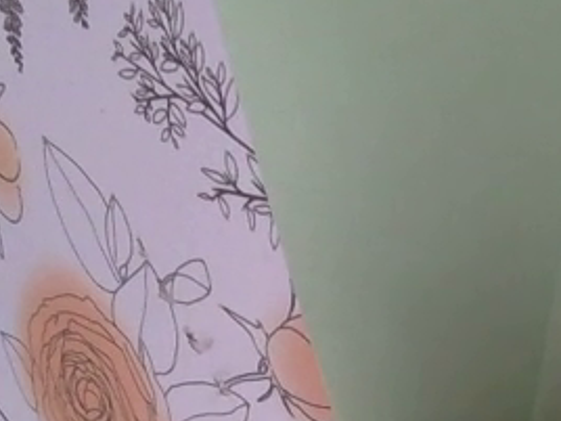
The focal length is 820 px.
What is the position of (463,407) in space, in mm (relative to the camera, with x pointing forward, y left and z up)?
(85, -20, -21)

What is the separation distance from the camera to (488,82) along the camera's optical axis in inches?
2.96

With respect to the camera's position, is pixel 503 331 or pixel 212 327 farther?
pixel 212 327

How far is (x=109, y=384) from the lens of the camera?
13.8 cm

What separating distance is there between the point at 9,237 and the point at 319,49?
82 millimetres

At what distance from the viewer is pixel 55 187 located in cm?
13.5

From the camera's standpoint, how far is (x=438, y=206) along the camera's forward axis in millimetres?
82

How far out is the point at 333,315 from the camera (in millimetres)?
96

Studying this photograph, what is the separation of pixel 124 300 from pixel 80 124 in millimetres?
27

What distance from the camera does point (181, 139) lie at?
0.110 metres

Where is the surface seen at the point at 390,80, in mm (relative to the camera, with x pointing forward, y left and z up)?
(83, -11, 13)

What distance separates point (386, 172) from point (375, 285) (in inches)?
0.51

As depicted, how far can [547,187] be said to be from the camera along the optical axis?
0.073m

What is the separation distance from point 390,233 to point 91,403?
0.256 feet

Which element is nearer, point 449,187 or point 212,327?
point 449,187

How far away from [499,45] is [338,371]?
0.044 m

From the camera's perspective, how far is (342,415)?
99mm

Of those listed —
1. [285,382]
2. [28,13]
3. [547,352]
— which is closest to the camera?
[547,352]

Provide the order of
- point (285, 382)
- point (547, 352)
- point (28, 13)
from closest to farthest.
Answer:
point (547, 352) < point (285, 382) < point (28, 13)

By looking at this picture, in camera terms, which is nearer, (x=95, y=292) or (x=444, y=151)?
(x=444, y=151)

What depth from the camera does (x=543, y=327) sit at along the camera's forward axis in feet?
0.249

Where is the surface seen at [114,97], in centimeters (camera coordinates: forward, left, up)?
(11.9, 2.3, 1.5)

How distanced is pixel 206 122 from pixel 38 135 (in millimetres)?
40
